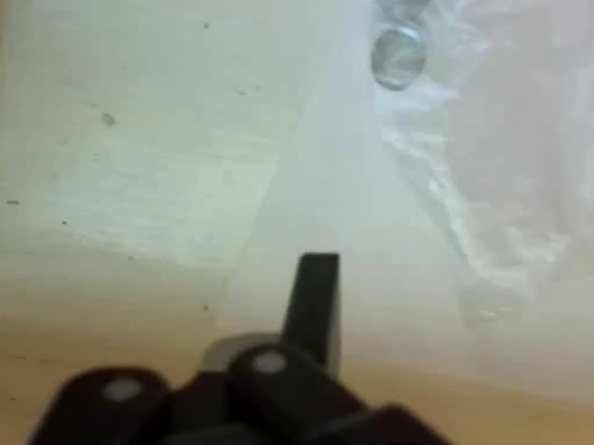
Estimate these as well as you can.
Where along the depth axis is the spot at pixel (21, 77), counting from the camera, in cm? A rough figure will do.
roughly 25 cm
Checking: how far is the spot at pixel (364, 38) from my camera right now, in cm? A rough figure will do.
roughly 25 cm
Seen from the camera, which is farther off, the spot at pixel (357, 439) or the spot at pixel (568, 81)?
the spot at pixel (568, 81)
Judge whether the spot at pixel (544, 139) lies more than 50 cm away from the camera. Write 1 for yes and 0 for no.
0
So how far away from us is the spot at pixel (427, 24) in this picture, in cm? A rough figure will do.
roughly 25 cm
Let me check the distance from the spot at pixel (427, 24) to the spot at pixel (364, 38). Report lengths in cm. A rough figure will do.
roughly 2 cm
